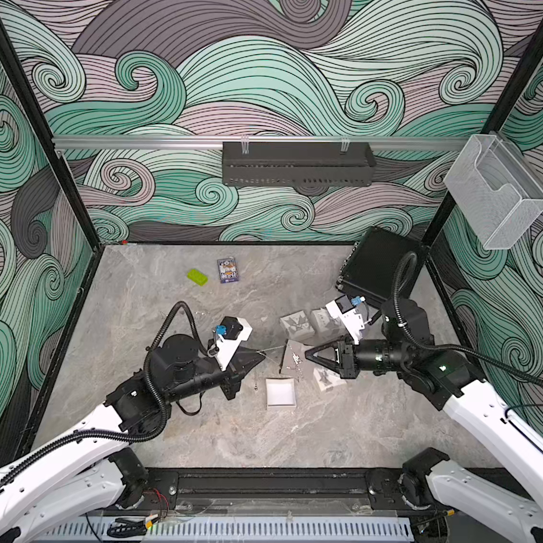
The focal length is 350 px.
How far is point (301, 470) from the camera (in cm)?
77.8
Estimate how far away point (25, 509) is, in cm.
43.5
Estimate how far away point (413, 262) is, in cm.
63.8
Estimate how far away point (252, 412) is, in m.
0.86
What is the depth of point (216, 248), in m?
1.23
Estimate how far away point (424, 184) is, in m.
1.10
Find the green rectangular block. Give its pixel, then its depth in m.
(194, 274), 1.122 m
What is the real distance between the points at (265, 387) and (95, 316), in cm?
54.9
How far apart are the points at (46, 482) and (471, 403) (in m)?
0.58
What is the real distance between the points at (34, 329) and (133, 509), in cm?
51.9
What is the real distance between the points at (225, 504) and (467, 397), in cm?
53.4
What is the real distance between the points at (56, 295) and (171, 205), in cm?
45.2
